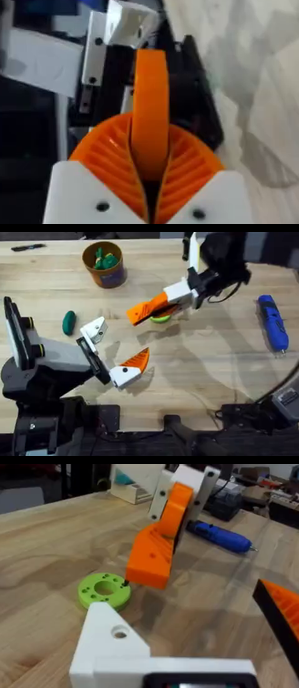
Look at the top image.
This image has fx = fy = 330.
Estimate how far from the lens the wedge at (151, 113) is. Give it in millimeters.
About 177 millimeters
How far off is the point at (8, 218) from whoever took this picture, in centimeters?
About 107.4 centimeters
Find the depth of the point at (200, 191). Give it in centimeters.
About 15.1 centimeters
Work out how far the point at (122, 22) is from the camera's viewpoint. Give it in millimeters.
About 283 millimeters
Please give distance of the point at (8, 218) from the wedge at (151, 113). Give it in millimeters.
About 1064 millimeters
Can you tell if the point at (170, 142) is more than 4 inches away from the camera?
Yes
